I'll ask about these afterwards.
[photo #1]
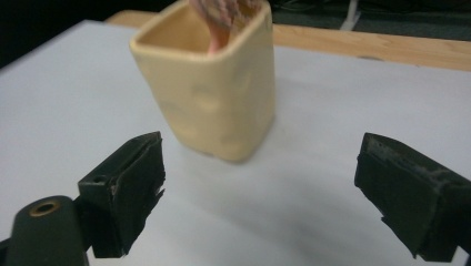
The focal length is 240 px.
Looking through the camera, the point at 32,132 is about 29.5 centimetres away.
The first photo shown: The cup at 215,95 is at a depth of 15.3 centimetres.
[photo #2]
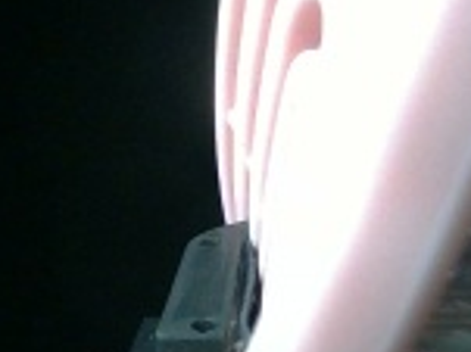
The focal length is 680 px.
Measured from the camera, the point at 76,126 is 113.8 centimetres away.
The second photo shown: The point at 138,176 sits 122.3 centimetres from the camera.
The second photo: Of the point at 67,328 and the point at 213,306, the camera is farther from the point at 67,328.
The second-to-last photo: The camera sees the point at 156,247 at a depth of 18.1 centimetres.
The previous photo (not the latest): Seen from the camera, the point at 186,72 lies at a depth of 14.6 centimetres.
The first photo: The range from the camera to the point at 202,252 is 17.3 centimetres.
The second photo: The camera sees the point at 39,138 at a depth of 109.3 centimetres.
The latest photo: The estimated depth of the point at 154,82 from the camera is 124.0 centimetres.
